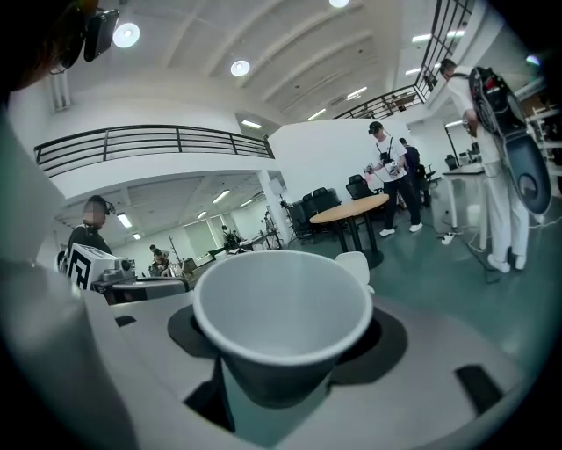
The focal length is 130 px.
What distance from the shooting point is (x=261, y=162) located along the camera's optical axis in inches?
147.87

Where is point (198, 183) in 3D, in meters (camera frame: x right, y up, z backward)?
(-2.319, 1.178, -3.292)

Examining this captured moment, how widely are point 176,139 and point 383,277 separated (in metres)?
4.16

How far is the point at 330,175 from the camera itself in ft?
11.13

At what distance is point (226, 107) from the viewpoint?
3.34 meters

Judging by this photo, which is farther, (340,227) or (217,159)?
(217,159)

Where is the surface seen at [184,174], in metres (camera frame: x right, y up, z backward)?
(-1.886, 0.990, -2.167)

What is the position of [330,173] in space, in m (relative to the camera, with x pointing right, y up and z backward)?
(1.344, 1.412, -3.380)

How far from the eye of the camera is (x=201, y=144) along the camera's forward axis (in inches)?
102.21

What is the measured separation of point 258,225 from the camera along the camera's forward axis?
7146 millimetres

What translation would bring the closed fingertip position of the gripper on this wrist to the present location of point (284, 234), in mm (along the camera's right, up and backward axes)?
(108, -212, -3751)

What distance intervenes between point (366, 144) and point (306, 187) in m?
2.05

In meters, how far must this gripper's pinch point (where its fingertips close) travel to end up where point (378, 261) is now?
1.77

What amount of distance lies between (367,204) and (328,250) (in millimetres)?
1291

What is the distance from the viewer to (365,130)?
2.57 metres

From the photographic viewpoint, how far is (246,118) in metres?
4.79

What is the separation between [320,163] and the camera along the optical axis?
3.46m

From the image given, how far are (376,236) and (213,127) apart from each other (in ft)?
15.30

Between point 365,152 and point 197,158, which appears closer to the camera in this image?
point 197,158

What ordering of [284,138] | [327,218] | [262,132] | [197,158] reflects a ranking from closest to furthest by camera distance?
[327,218] < [197,158] < [284,138] < [262,132]

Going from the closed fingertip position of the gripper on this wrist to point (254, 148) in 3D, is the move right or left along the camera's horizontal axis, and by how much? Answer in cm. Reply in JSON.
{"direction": "left", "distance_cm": 86.9}

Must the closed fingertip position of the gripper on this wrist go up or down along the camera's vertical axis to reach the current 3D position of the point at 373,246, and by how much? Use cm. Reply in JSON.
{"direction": "down", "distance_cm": 23.0}

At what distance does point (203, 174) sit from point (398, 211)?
453.8 centimetres

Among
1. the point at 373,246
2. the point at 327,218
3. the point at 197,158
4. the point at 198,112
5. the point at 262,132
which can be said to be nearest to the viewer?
the point at 327,218

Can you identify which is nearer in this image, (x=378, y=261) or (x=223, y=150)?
(x=378, y=261)

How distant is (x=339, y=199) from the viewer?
11.164ft

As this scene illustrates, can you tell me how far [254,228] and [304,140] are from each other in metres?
5.02
